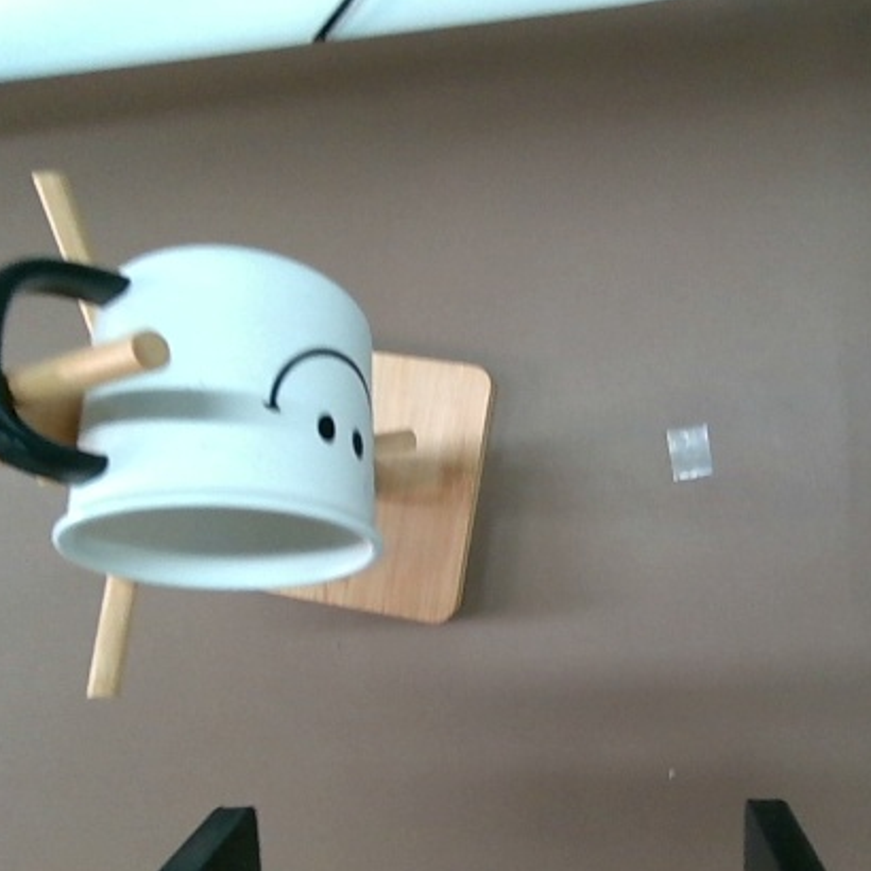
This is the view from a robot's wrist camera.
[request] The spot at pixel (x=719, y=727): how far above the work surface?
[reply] approx. 0.0 centimeters
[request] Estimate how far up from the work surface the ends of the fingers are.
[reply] approx. 33.7 centimeters
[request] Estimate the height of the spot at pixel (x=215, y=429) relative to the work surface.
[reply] approx. 29.2 centimeters
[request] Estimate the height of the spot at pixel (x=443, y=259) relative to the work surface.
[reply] approx. 0.0 centimeters
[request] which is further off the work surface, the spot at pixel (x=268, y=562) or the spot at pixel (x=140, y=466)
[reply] the spot at pixel (x=140, y=466)
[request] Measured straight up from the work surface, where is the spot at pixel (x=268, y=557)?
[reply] approx. 21.7 centimeters
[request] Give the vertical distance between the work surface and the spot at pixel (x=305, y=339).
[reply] approx. 26.7 centimeters
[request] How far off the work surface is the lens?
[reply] approx. 50.0 centimeters
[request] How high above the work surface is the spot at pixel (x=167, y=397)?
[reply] approx. 29.3 centimeters
